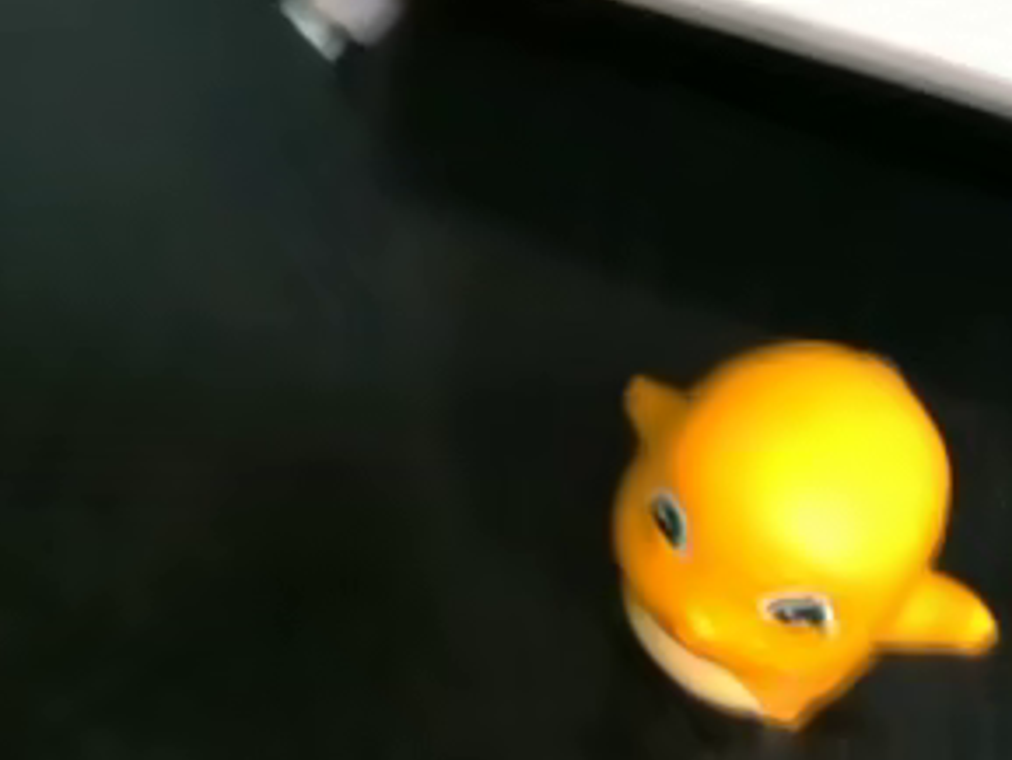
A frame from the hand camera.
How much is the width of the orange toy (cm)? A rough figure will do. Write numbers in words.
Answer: six centimetres
